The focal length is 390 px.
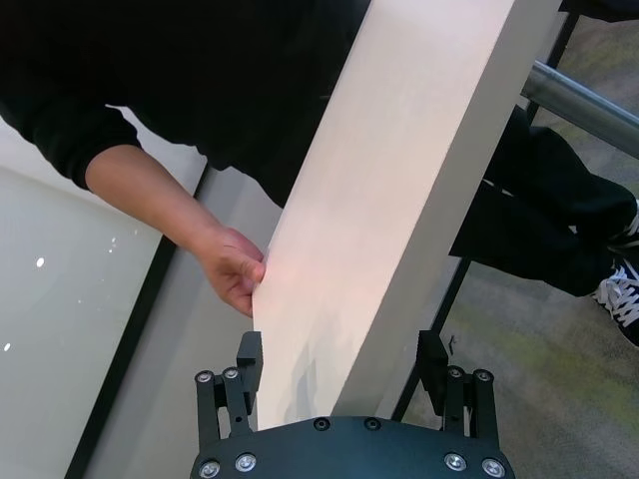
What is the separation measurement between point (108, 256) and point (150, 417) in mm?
644

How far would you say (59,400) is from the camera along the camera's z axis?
1.383 meters

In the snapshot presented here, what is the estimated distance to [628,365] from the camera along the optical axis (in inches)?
35.02

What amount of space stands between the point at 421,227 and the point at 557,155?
0.798 metres

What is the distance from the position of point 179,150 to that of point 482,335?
4.103 ft

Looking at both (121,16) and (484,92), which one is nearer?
(484,92)

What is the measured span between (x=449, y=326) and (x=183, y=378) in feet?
3.513

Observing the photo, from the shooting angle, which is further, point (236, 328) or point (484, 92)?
point (236, 328)

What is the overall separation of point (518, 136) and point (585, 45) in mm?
1131

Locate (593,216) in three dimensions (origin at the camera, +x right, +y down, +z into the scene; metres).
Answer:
(0.590, -0.049, 0.825)

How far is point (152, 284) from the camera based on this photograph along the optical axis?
55.03 inches

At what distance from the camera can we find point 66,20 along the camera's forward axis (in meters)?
0.510

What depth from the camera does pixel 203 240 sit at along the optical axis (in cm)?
51.2

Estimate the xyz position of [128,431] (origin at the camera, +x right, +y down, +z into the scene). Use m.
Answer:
(-0.718, 0.737, 1.481)

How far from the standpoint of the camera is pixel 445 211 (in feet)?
0.510

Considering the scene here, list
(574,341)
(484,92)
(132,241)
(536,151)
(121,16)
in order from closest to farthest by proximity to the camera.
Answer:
(484,92), (121,16), (536,151), (574,341), (132,241)

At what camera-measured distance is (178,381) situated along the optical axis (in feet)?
4.859

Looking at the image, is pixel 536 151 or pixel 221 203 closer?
pixel 536 151

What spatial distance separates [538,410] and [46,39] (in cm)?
132.4

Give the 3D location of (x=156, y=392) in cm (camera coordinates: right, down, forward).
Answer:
(-60.7, 58.4, 147.4)

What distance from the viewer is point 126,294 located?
1.375m

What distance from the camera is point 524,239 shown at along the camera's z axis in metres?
0.822

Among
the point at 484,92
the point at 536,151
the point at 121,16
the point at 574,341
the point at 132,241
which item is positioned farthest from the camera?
the point at 132,241
